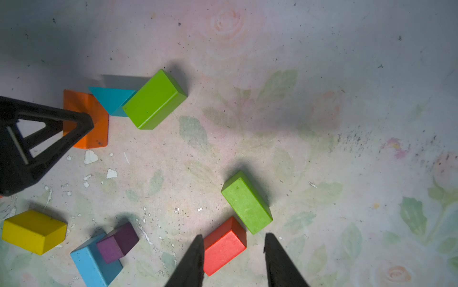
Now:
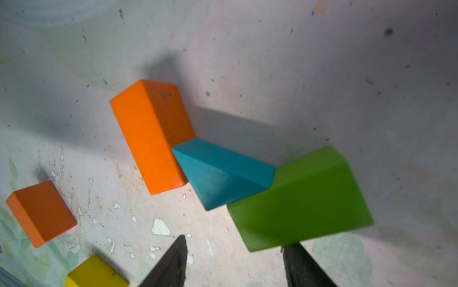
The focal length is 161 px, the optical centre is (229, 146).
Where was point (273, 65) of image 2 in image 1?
[140, 40]
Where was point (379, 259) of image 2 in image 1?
[206, 126]
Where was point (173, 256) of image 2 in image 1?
on the gripper
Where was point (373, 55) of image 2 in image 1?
[177, 32]
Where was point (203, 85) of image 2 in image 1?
[108, 54]
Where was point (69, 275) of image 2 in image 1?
[5, 220]
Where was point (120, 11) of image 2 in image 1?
[53, 18]
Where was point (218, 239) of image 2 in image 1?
[130, 148]
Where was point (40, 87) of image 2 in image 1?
out of view
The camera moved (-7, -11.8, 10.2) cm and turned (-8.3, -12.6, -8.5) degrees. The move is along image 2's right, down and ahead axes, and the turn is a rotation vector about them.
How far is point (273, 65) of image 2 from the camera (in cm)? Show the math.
Match in image 1: (140, 40)
Lens distortion: small, but non-square pixels can throw off triangulation
Depth ≈ 9.3 cm
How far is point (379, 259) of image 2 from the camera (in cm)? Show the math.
Match in image 1: (206, 126)
Lens distortion: small, but non-square pixels can throw off triangulation
Depth ≈ 9.8 cm
